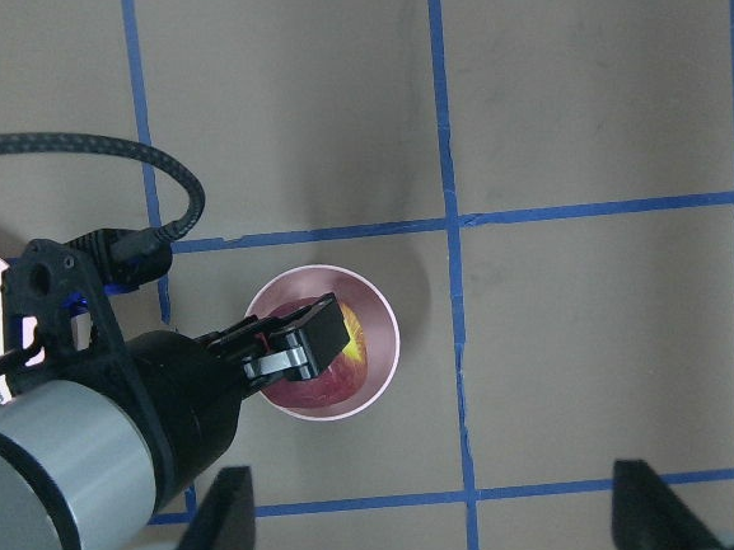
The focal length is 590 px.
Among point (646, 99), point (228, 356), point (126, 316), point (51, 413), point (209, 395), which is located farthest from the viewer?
point (126, 316)

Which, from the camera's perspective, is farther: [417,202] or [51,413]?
[417,202]

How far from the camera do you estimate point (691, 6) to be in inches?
17.75

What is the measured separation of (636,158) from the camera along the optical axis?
0.468m

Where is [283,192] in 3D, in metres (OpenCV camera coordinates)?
(-0.069, -0.068, 0.484)

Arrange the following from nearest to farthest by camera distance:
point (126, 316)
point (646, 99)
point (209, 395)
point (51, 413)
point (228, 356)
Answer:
1. point (51, 413)
2. point (209, 395)
3. point (228, 356)
4. point (646, 99)
5. point (126, 316)

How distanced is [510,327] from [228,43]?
0.325m

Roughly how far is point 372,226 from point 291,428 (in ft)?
0.613

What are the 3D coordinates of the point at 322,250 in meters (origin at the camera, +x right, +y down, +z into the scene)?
(-0.037, -0.020, 0.489)

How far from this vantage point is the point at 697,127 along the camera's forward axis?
463 mm

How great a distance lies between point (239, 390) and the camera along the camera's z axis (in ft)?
0.938

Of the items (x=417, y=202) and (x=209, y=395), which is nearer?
(x=209, y=395)

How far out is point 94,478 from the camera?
0.693 feet

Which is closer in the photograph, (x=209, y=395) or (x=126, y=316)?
(x=209, y=395)

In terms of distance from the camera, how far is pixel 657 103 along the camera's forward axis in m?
0.462

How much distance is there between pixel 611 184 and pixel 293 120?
26.3 cm

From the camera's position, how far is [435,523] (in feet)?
1.696

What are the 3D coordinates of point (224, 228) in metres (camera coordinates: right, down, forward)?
(-0.117, -0.039, 0.490)

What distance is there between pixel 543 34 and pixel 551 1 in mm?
26

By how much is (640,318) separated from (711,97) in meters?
0.186

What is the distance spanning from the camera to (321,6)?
1.520ft

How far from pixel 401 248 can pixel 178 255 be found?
0.185 meters

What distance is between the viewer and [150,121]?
0.481 m
